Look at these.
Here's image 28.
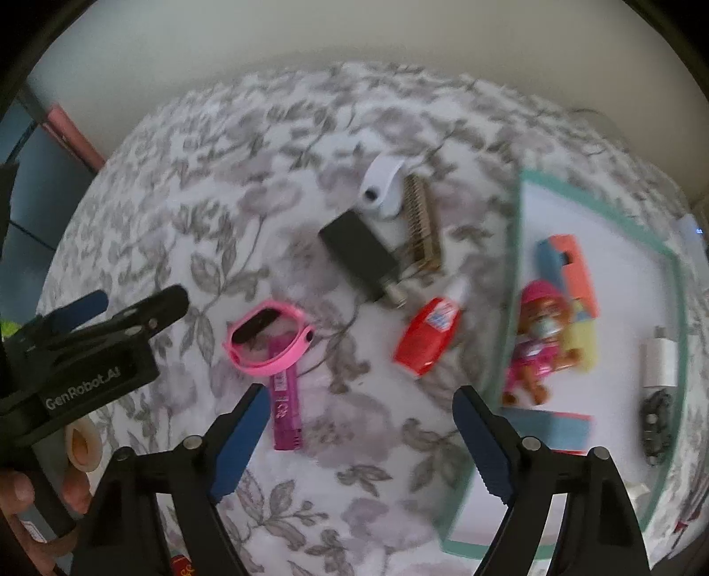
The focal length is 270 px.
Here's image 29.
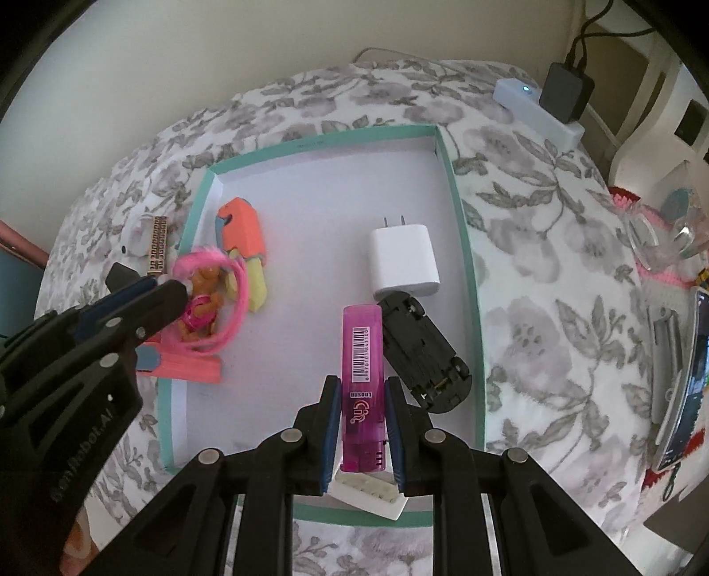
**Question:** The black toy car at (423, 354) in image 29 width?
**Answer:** 3 cm

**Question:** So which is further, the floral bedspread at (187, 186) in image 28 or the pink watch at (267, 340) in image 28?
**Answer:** The floral bedspread

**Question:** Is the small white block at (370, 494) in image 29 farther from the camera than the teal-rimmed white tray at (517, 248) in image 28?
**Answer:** Nope

